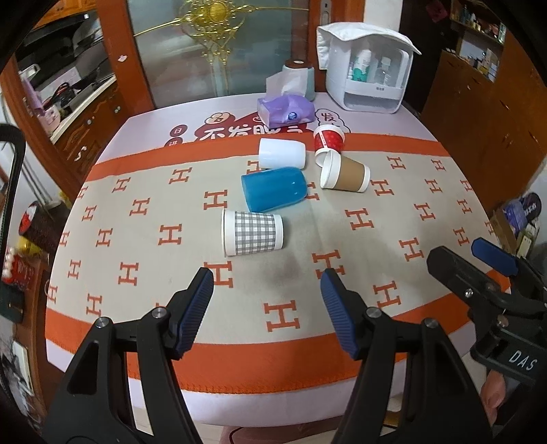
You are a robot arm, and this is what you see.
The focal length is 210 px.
<question>Do you have the grey-and-white checked paper cup in sight? True or false?</question>
<answer>true</answer>
<question>Point to a red patterned paper cup, then give the depth in cm. If it isn't there, say "absent".</question>
<answer><328, 140>, 42 centimeters</answer>
<question>What's the camera depth reading for the spot at <236, 68>? No need to be exact.</question>
<answer>roughly 64 centimeters</answer>
<question>Locate a purple tissue pack with one point. If it isn't there, say "absent".</question>
<answer><284, 109></answer>
